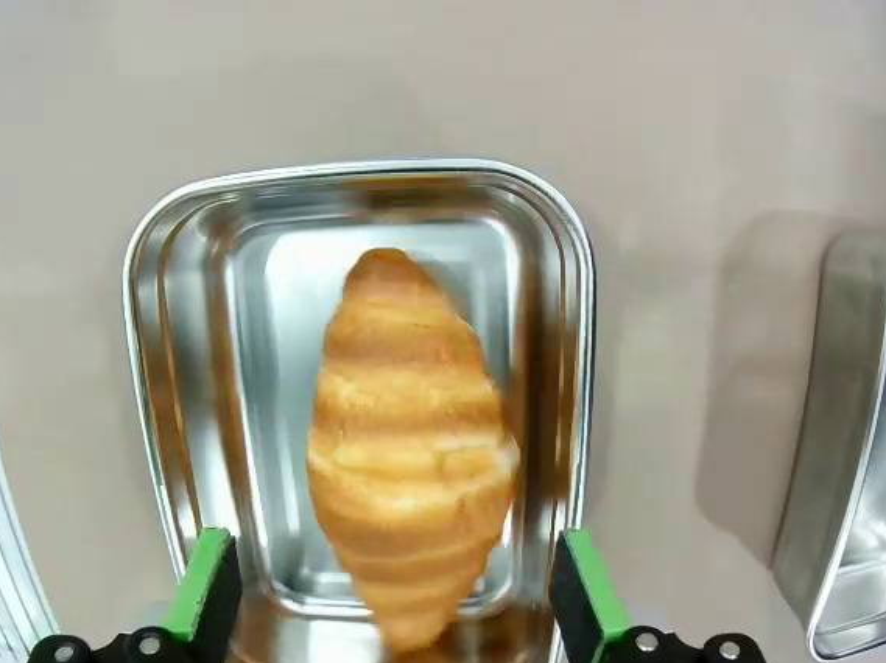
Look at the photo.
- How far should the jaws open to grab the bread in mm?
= 63
